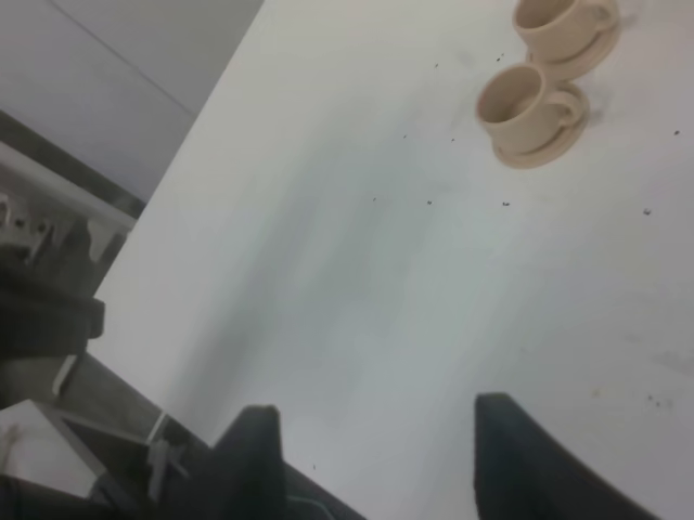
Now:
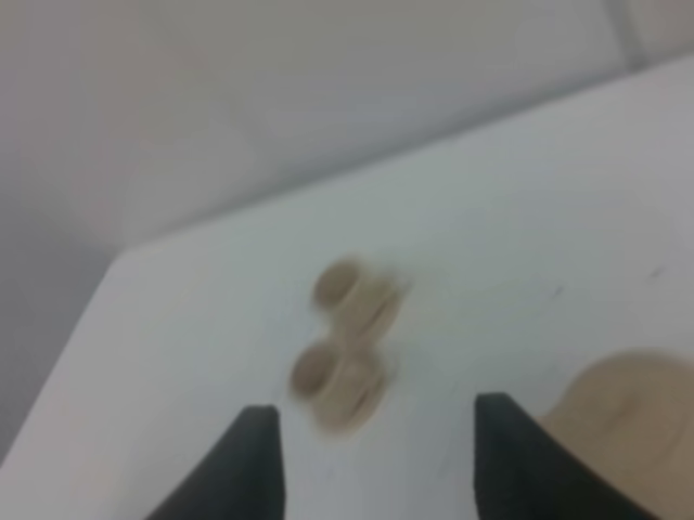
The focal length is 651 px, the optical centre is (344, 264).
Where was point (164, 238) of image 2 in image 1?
out of view
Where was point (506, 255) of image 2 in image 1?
out of view
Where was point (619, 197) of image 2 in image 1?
out of view
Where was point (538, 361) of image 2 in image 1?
out of view
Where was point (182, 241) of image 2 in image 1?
out of view
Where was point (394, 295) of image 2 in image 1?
[617, 22]
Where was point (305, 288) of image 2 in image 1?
[501, 10]
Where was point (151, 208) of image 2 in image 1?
out of view
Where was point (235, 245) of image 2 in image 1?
out of view
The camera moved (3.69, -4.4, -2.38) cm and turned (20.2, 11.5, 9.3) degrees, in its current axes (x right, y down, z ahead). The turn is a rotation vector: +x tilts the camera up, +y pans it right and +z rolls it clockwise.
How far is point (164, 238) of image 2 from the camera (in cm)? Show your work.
Same point in image 1: out of view, so can't triangulate
Estimated depth ≈ 105.7 cm
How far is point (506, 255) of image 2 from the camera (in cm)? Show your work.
Same point in image 1: out of view, so can't triangulate
Estimated depth ≈ 54.3 cm
